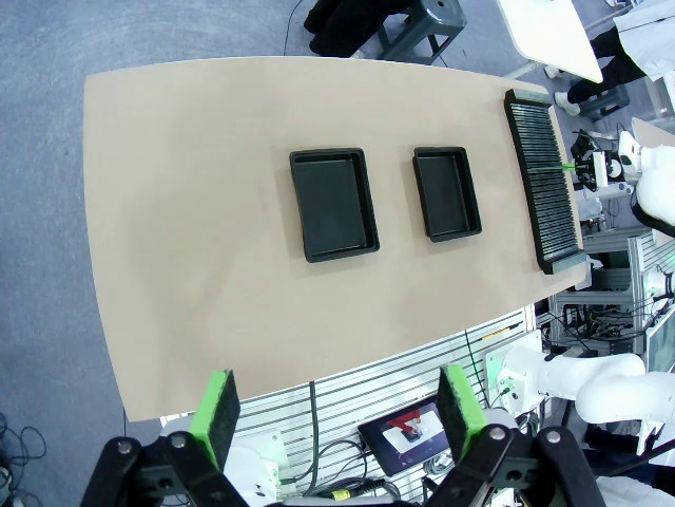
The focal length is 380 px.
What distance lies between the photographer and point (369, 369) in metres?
0.833

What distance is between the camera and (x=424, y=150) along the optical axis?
2.373 ft

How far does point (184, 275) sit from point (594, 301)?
1.959 m

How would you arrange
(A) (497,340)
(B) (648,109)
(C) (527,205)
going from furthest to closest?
1. (B) (648,109)
2. (A) (497,340)
3. (C) (527,205)

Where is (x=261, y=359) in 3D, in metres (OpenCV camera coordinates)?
(-0.128, 0.170, 0.610)

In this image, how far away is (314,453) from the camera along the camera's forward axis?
28.40 inches

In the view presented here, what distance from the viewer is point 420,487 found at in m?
0.880

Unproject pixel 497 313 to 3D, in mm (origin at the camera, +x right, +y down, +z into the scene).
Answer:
(368, 127, 818)

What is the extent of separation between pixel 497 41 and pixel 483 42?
16.3cm

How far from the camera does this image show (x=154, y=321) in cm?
54.7

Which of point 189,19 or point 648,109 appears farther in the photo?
point 648,109

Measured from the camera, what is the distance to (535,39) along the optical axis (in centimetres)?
97.1

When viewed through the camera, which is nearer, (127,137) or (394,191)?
(127,137)

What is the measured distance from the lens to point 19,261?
3.603 ft

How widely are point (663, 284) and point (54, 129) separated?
282.2cm

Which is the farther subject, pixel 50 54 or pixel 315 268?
pixel 50 54

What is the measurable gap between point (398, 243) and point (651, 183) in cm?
57.6

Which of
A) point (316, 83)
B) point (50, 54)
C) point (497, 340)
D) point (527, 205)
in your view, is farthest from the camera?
point (50, 54)

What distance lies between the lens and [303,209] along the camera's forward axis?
2.040 feet

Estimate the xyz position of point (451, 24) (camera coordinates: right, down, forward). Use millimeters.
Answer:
(515, -1051, 1435)

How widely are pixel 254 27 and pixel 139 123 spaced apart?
126.6 cm

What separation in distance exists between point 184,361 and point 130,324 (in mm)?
105

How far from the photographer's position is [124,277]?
53.2cm
